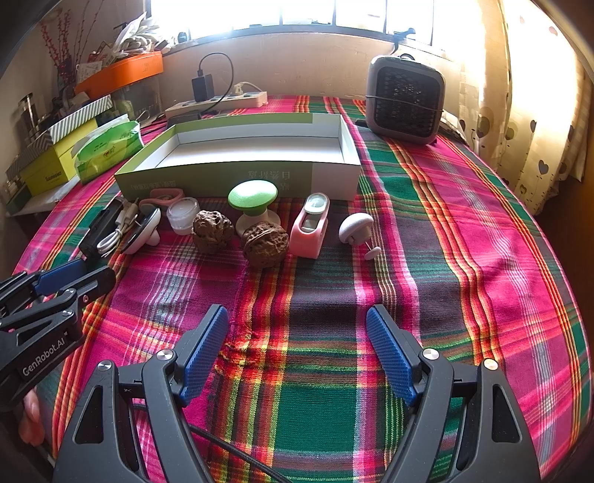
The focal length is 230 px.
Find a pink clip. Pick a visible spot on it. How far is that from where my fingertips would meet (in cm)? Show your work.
Where the fingertips would meet: pixel (297, 312), depth ≈ 12.9 cm
Pink clip: pixel (308, 232), depth ≈ 14.2 cm
Ahead = object depth − fingertip depth = 14.2 − 12.9 = 1.3 cm
Right of the fingertips ≈ 0.7 cm
Down from the fingertips ≈ -4.7 cm
Distance = √(ahead² + right² + down²) = √(1.3² + 0.7² + (-4.7)²) = 4.9 cm
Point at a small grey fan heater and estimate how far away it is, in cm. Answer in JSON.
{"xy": [405, 91], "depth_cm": 23.6}
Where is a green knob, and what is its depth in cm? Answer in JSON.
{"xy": [252, 197], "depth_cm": 14.4}
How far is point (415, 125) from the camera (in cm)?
26.4
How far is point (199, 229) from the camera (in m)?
0.135
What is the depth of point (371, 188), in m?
0.198
